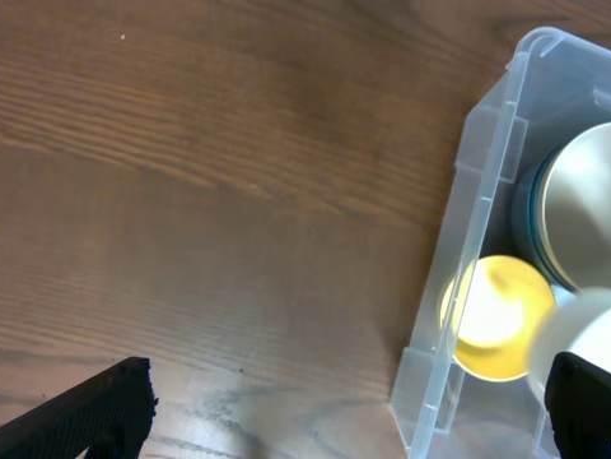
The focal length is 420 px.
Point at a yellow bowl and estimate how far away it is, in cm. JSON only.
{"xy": [504, 291], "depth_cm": 42.2}
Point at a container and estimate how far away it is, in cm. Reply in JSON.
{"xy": [572, 87], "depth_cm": 38.6}
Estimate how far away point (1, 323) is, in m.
0.379
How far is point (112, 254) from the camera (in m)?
0.399
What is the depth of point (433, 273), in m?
0.443
